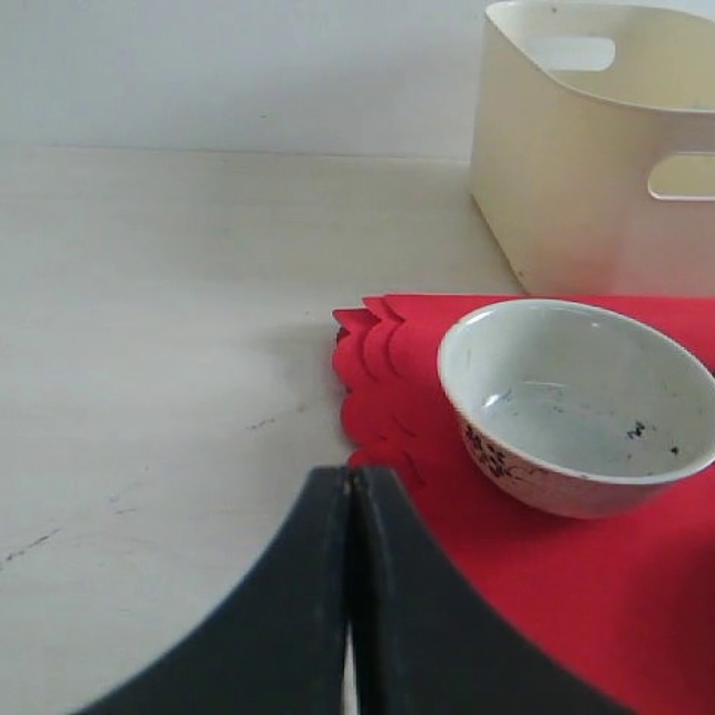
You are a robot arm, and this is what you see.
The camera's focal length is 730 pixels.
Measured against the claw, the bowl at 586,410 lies right.
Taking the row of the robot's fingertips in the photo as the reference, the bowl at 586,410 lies above it.
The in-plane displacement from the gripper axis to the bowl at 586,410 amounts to 117 mm to the right and 98 mm down.
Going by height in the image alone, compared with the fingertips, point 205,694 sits lower.
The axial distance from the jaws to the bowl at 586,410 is 230 mm.
